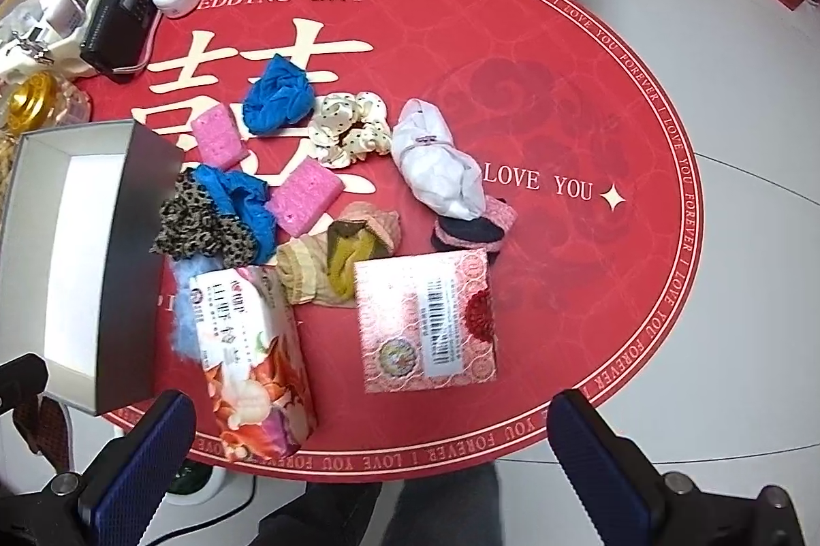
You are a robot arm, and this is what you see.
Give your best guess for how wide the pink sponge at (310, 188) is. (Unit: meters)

0.068 m

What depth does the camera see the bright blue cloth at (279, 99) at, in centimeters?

37.3 cm

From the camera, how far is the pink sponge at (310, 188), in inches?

15.1 in

